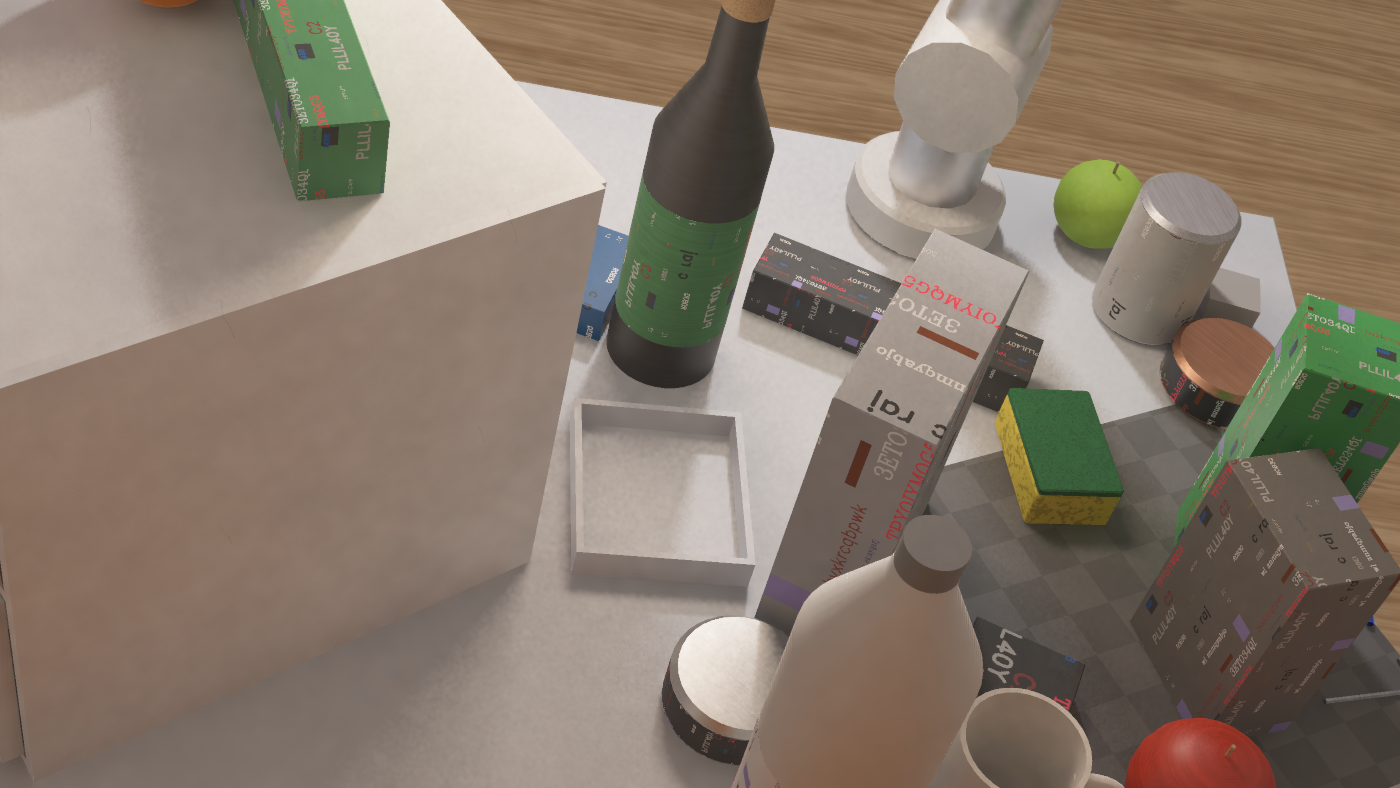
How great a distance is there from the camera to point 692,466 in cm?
120.8

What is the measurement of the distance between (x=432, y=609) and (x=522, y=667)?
2.55 inches

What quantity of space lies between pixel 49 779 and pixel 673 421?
441 millimetres

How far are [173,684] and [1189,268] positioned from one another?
742mm

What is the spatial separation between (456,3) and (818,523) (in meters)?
2.09

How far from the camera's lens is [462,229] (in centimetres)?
88.0

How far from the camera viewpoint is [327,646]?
106.0cm

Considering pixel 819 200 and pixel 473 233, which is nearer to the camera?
pixel 473 233

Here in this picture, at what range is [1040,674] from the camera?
1.11 metres

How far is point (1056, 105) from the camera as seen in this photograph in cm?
308.3

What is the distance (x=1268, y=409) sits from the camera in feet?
3.66

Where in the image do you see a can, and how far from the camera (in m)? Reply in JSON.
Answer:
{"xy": [1165, 257], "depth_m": 1.314}

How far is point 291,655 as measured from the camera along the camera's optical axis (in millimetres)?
1044

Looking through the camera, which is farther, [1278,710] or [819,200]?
[819,200]

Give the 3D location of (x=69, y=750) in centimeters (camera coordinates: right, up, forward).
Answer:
(-32.8, -18.6, 97.6)

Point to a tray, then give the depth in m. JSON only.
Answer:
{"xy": [659, 494], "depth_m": 1.186}

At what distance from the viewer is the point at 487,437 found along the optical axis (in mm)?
1010

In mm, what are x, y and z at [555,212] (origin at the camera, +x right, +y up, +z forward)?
(-70, 88, 908)

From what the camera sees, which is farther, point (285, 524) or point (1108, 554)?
point (1108, 554)
